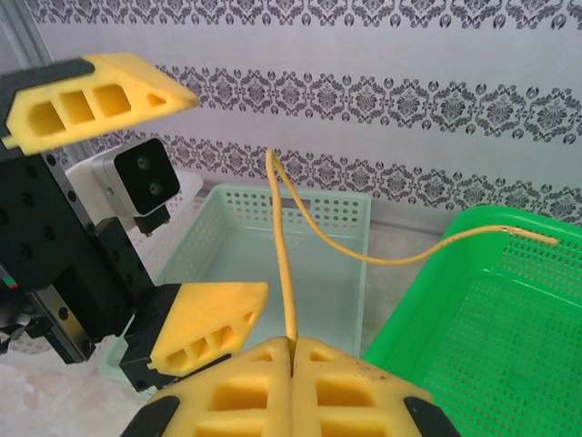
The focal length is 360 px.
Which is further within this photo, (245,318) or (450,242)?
(450,242)

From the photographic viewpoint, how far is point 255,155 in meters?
0.66

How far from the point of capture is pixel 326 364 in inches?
2.98

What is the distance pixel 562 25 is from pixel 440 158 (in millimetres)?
203

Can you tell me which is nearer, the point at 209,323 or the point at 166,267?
the point at 209,323

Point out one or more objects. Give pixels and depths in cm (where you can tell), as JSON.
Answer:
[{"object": "bright green basket", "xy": [509, 319], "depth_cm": 45.1}, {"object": "yellow cable", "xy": [284, 256]}]

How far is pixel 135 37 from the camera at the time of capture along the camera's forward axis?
599 mm

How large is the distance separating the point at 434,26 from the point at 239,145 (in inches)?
14.30

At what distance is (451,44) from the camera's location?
0.44 m

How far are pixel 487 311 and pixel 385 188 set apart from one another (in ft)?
0.80

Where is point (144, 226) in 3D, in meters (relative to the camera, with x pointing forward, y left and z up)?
(0.229, 0.095, -0.002)

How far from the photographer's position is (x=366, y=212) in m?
0.52

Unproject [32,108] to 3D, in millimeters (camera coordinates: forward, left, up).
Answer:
(119, 87, 38)

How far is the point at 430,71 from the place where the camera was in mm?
471

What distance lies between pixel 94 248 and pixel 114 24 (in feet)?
1.90

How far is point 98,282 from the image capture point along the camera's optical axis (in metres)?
0.18

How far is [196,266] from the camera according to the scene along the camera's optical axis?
1.771ft

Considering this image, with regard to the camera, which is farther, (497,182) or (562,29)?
(497,182)
